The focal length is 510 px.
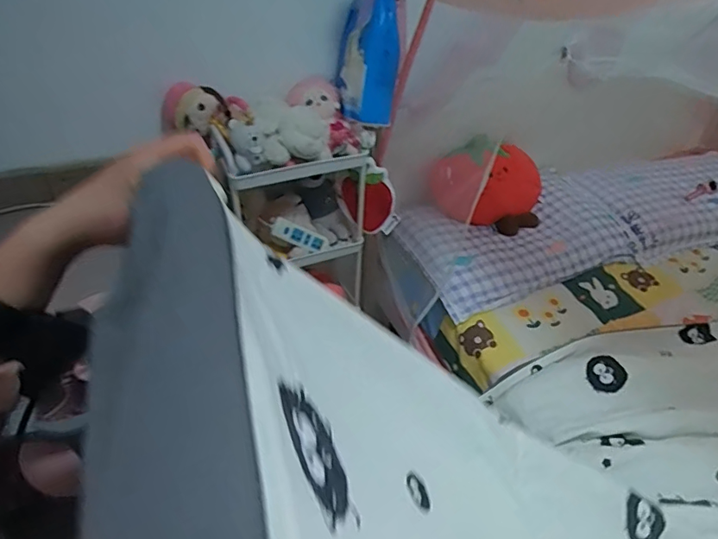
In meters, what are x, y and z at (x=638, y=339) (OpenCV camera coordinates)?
(0.679, 0.171, 1.241)

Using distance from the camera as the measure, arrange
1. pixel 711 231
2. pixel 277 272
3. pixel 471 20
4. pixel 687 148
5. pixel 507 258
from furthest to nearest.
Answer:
1. pixel 687 148
2. pixel 711 231
3. pixel 507 258
4. pixel 471 20
5. pixel 277 272

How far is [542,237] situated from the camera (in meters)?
1.545

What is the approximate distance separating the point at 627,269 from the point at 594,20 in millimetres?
908

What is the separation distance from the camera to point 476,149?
160.2cm

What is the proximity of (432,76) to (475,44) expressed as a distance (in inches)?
5.05

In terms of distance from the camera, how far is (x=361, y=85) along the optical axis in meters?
1.226

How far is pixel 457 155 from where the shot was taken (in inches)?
63.21

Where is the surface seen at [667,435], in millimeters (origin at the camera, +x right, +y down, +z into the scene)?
(629, 338, 1040)

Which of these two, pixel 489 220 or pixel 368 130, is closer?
pixel 368 130

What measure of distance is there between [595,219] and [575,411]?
72.8cm

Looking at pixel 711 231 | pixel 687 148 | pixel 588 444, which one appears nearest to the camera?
pixel 588 444

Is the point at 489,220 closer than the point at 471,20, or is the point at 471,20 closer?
the point at 471,20

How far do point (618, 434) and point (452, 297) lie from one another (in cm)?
48.9

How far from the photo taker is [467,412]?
0.554 m

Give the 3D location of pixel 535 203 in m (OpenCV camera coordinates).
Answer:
(0.562, -0.210, 1.625)

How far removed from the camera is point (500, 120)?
1550 mm

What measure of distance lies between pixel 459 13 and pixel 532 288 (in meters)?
0.724

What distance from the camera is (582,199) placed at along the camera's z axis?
5.422 ft

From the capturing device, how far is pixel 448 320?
4.357 ft

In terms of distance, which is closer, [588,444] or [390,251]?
[588,444]

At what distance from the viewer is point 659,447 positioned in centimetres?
101.8

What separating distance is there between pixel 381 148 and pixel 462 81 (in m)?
0.274
